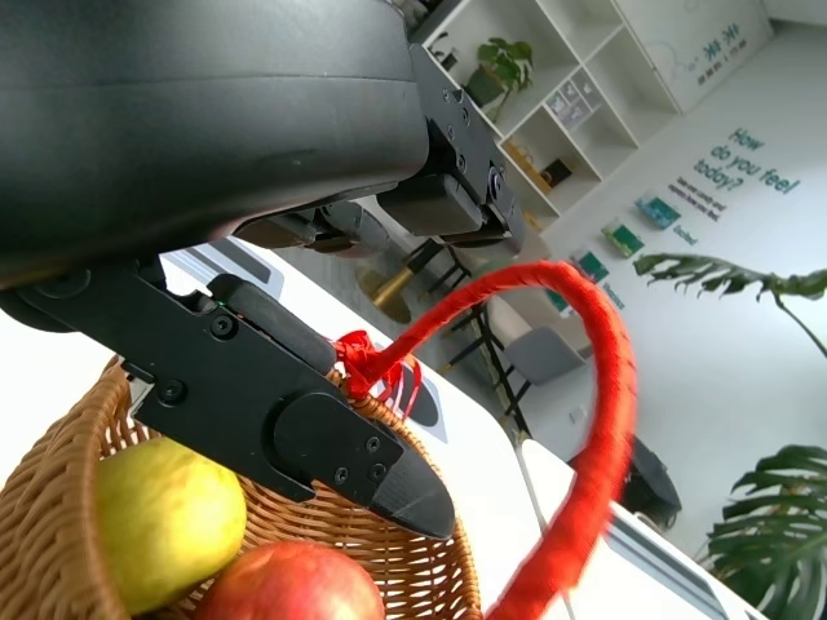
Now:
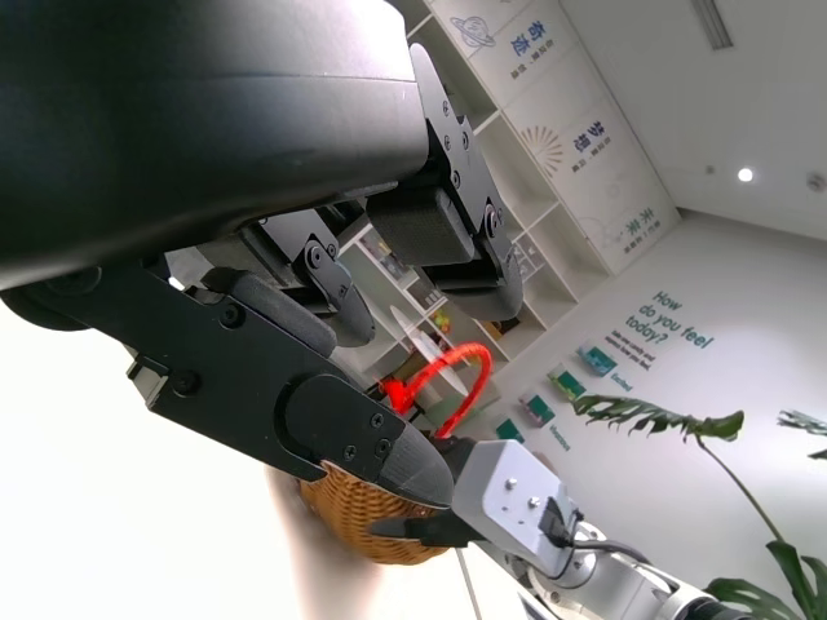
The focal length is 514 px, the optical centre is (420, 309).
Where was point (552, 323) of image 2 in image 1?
[608, 173]
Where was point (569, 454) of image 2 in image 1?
[623, 311]
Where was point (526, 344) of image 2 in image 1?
[578, 197]
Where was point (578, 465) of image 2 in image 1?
[632, 323]
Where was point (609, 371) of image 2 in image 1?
[671, 223]
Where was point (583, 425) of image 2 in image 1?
[644, 285]
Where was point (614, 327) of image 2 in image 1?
[680, 174]
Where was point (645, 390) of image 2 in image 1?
[712, 243]
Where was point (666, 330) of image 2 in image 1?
[741, 174]
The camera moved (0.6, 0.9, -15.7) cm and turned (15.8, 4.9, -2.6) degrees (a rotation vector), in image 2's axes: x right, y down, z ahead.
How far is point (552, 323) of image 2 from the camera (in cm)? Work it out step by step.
In image 1: (608, 173)
Lens distortion: small
With the camera's turn undone = (608, 173) rotated by (-15.8, -4.9, 2.6) degrees = (557, 327)
Parallax in x = 557 − 552 = 5 px, too small to triangulate
Depth by eye ≈ 424.0 cm
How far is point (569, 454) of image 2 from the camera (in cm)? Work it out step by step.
In image 1: (623, 311)
Lens distortion: small
With the camera's turn undone = (623, 311) rotated by (-15.8, -4.9, 2.6) degrees = (577, 463)
Parallax in y = 463 − 454 = 9 px, too small to triangulate
Depth by eye ≈ 322.5 cm
